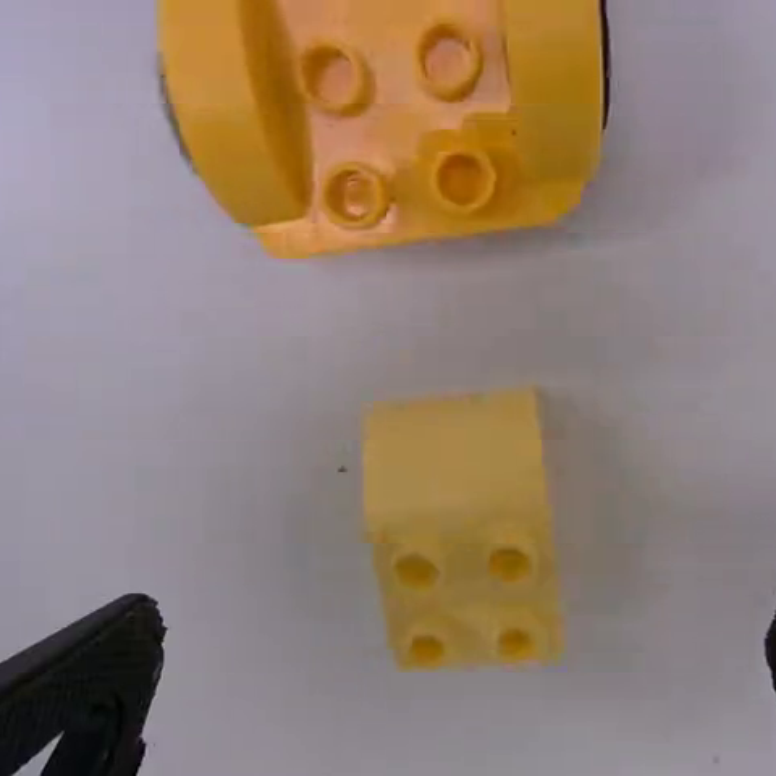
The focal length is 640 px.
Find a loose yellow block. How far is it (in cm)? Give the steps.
Position in the image: (459, 524)
Edges: (447, 397), (471, 665)
Apparent size = sqrt((471 - 447)^2 + (665 - 397)^2) = 269 px
True size: about 5.0 cm
Distance from the camera = focal length * true size / apparent size = 640 * 5.0 / 269 = 11.9 cm
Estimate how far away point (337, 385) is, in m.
0.124
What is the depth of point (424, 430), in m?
0.116
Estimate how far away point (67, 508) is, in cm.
13.5
